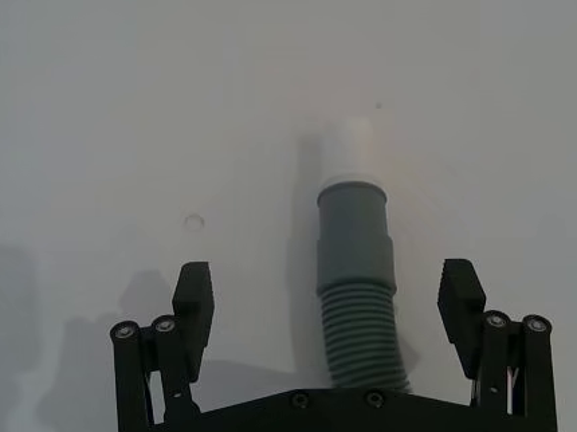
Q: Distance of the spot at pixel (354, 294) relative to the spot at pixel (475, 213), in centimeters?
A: 7.2 cm
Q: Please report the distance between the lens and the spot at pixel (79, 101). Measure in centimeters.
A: 23.3 cm
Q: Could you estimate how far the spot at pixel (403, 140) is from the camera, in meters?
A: 0.219 m
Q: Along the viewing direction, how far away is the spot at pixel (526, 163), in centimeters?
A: 21.2 cm
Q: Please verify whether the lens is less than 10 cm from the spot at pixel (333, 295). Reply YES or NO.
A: NO
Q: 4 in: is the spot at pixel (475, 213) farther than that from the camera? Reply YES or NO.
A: YES
